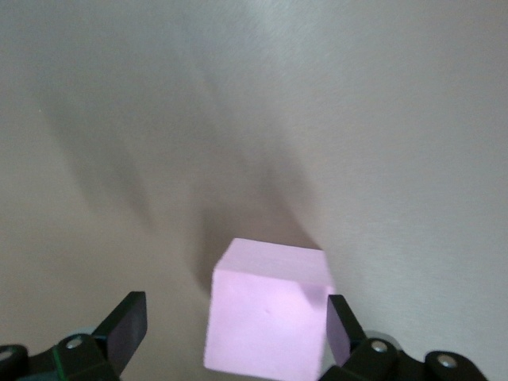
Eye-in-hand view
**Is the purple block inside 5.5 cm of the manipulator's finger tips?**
Yes

